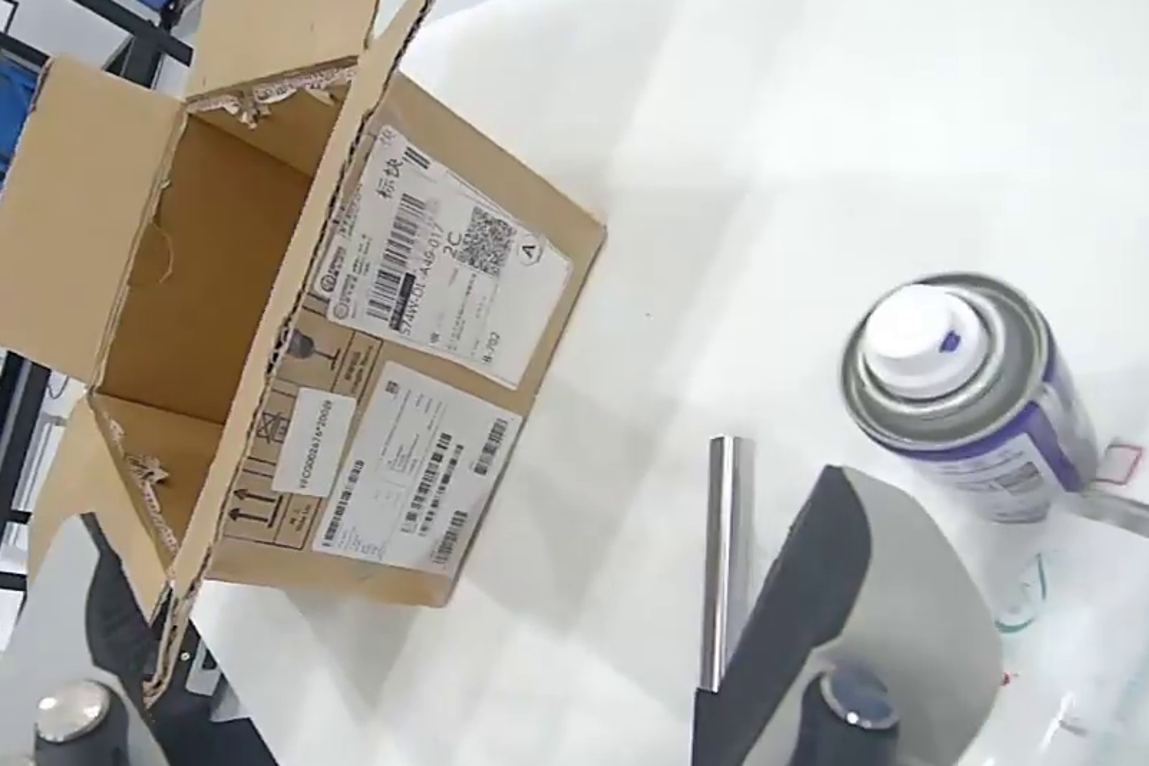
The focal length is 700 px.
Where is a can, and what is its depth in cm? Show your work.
Location: (954, 373)
Edge pixels: (923, 473), (1038, 309)
Apparent span = sqrt((1038 - 923)^2 + (473 - 309)^2) = 200 px
Physical span ≈ 4.4 cm
Depth = focal length * physical span / apparent span = 700 * 4.4 / 200 = 15.4 cm
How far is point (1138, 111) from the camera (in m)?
0.205
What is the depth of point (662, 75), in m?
0.371
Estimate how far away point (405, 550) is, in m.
0.379
